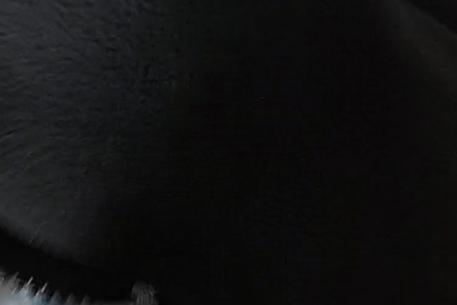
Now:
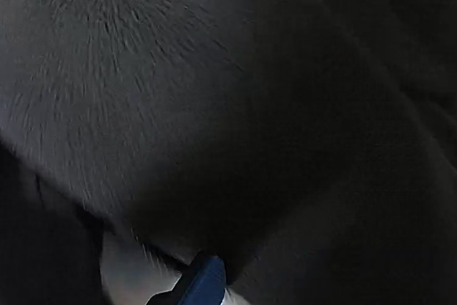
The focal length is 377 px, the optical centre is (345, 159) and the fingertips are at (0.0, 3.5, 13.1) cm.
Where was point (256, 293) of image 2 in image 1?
[231, 301]
